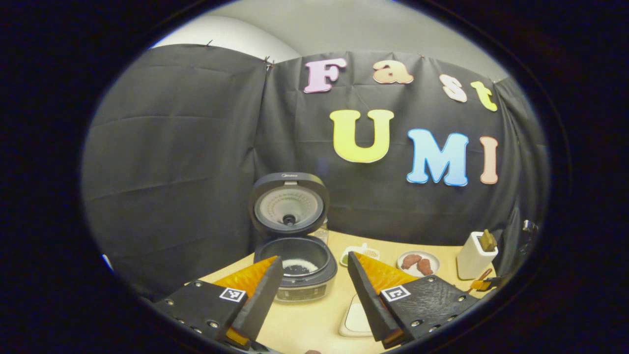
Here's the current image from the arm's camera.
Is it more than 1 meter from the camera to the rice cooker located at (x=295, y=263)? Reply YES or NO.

NO

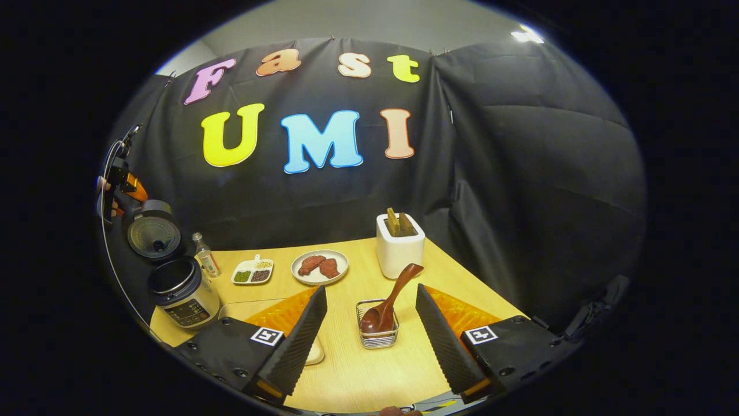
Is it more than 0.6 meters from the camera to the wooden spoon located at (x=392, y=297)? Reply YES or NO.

NO

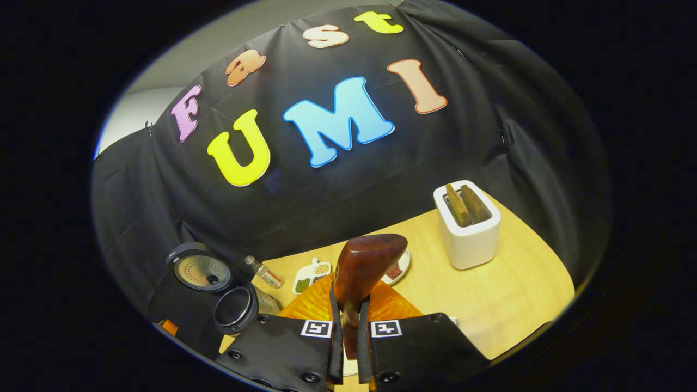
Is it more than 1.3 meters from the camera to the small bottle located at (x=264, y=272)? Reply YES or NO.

NO

